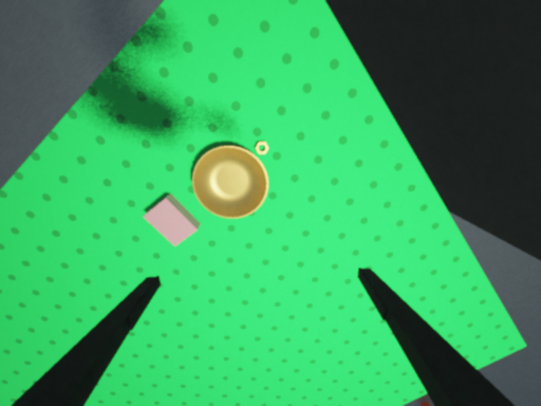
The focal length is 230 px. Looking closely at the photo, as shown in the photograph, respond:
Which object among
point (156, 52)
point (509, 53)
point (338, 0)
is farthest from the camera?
point (338, 0)

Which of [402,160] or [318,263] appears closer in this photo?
[402,160]

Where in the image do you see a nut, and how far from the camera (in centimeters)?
(263, 151), 40.1 centimeters

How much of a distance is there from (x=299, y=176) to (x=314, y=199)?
5.5 cm

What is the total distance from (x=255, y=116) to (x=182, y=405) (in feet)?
2.609

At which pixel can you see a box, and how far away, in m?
(172, 220), 0.424 m

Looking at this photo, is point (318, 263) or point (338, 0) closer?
point (318, 263)

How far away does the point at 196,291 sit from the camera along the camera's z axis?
51.6 centimetres

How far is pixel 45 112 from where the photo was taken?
107.7 centimetres

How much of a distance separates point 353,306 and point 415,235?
0.701 feet

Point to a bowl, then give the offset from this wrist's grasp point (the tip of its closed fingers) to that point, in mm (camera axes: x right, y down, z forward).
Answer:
(230, 182), offset (-66, -78, 295)

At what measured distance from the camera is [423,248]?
1.627 ft

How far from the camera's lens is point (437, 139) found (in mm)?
776

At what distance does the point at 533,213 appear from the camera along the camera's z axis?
24.63 inches

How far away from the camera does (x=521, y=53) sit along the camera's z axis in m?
0.393

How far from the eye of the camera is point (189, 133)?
0.396 meters

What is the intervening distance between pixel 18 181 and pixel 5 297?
28.7 cm

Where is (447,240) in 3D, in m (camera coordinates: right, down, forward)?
(0.370, 0.079, 0.490)

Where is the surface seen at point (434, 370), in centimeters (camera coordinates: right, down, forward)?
(5.3, 5.4, 7.5)

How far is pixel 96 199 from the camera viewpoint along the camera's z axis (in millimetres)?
432
